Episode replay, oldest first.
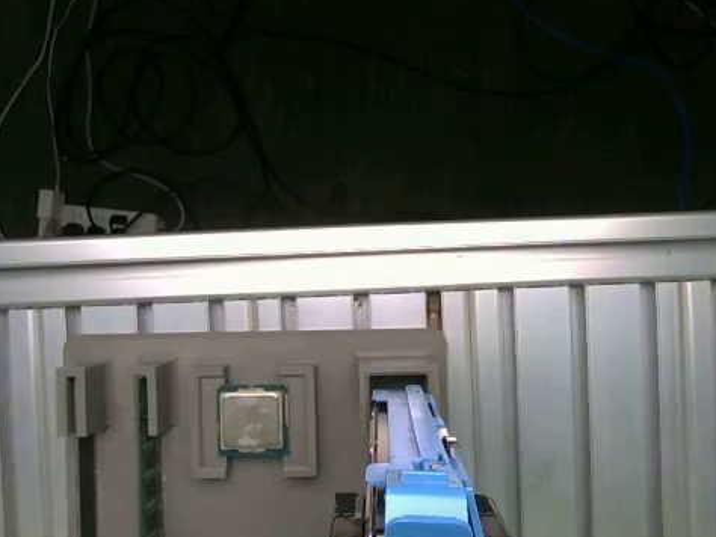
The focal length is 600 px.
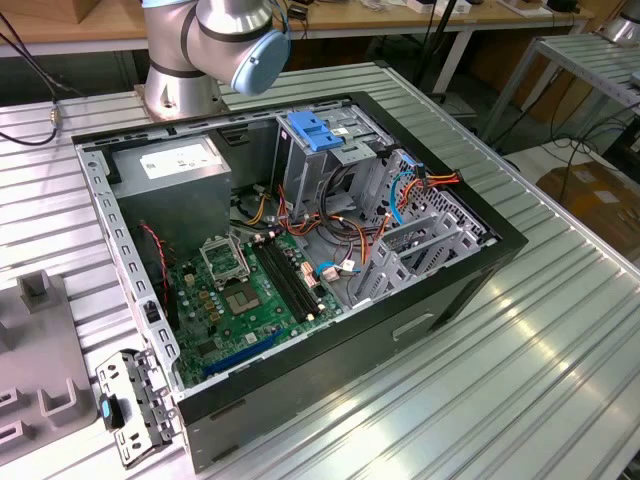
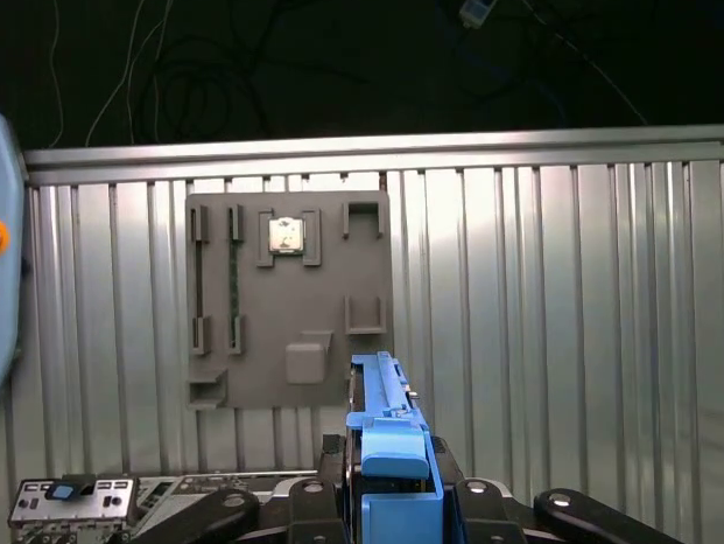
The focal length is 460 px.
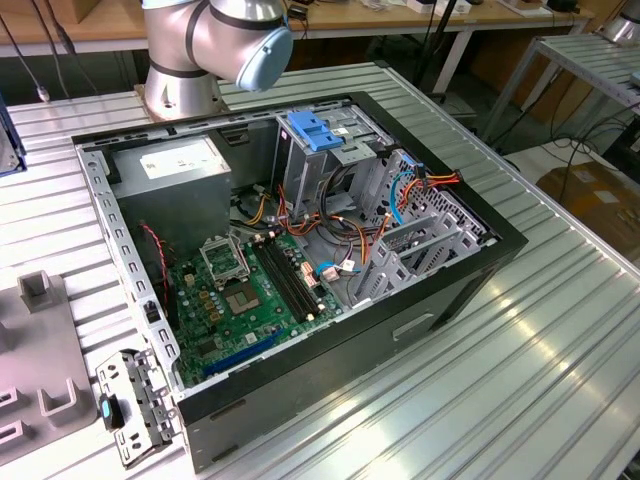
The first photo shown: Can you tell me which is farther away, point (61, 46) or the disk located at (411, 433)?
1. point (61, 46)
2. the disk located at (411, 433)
1
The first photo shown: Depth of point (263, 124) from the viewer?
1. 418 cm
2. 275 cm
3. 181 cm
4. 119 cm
4
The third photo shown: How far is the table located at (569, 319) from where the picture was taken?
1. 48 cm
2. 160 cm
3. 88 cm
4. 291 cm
1
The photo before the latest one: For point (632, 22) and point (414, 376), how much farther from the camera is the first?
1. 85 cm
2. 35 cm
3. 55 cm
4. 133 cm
1
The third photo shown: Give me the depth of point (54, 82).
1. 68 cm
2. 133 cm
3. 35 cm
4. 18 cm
2
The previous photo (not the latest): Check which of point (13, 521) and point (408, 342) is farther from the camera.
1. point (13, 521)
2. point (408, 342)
2
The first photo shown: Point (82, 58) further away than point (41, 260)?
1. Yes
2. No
1
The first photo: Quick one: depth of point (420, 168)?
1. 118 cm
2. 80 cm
1
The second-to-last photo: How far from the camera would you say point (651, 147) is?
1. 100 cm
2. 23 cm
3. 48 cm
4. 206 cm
3
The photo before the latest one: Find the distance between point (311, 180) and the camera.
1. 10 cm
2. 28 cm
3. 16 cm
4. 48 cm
4
